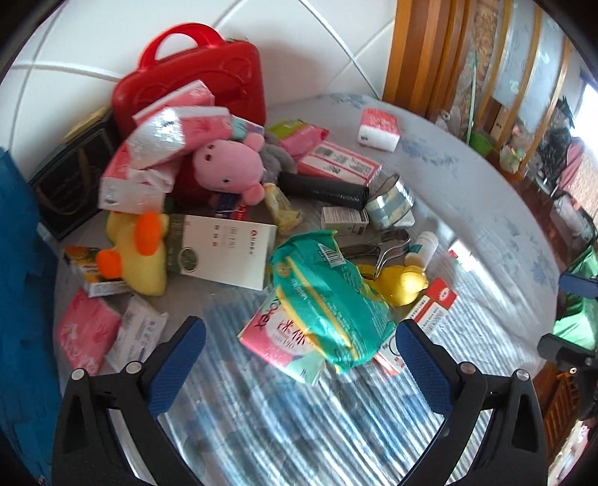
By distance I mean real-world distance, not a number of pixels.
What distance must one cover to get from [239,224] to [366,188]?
181 mm

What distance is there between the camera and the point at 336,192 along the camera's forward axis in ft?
1.04

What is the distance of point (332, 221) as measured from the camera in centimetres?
30.9

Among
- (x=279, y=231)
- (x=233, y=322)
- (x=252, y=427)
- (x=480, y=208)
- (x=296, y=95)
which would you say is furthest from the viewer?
(x=296, y=95)

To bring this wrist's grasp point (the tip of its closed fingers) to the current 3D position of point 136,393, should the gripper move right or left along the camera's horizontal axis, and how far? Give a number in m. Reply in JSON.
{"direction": "left", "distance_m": 0.053}

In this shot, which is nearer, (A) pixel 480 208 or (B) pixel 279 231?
(B) pixel 279 231

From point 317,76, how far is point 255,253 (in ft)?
2.13

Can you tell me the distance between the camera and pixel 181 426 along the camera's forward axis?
18.8 cm

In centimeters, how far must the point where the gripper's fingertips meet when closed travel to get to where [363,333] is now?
9.5

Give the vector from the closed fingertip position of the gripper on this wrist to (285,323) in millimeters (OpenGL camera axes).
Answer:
(-12, -35, -88)

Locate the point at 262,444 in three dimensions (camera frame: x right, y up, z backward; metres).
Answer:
(-0.038, -0.212, -0.185)

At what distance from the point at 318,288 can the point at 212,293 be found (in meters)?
0.15

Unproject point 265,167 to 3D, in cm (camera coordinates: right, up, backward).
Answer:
(-5.0, 13.0, -33.4)

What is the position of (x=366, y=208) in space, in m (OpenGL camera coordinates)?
(0.098, 0.063, -0.315)

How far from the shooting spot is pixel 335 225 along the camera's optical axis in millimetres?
311

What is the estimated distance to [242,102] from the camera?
37.5 centimetres

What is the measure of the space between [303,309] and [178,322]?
17.2 cm

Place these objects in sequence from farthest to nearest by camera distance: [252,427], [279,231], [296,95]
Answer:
1. [296,95]
2. [279,231]
3. [252,427]

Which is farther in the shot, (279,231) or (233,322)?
(279,231)

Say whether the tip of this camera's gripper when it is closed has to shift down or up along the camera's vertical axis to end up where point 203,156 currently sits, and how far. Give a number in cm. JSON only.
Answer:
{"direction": "up", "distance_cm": 14.7}

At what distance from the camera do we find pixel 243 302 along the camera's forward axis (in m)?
0.28

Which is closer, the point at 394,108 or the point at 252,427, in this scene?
the point at 252,427

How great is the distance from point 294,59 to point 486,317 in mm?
758

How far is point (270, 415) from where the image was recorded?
0.20 meters

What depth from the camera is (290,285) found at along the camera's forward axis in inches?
8.82

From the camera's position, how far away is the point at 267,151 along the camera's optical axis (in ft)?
1.16

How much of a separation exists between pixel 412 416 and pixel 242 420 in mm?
198
